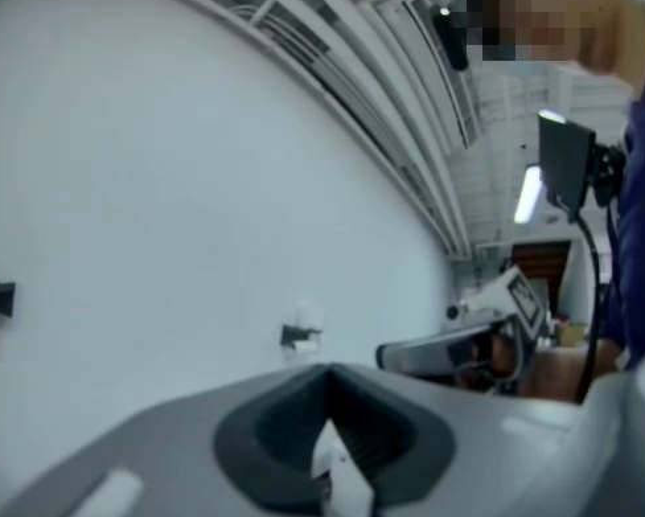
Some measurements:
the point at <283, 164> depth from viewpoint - 3.0 feet
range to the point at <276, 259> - 2.8 feet
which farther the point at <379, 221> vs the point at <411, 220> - The point at <411, 220>
